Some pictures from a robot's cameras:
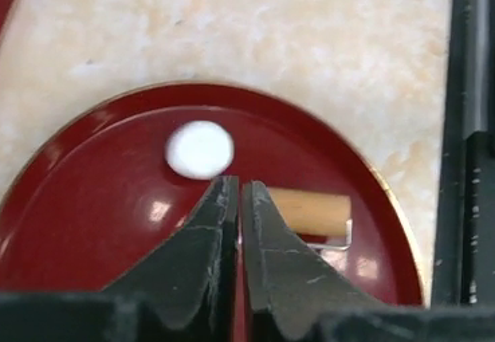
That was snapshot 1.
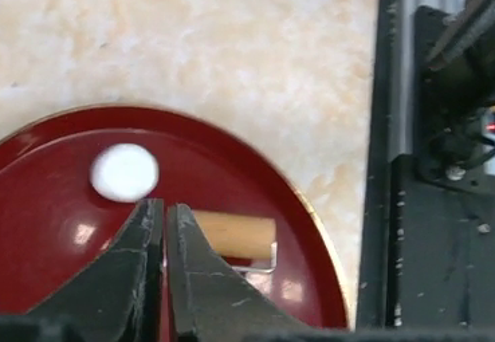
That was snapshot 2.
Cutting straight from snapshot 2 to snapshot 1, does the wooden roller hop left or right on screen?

right

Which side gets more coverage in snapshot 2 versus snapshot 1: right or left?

right

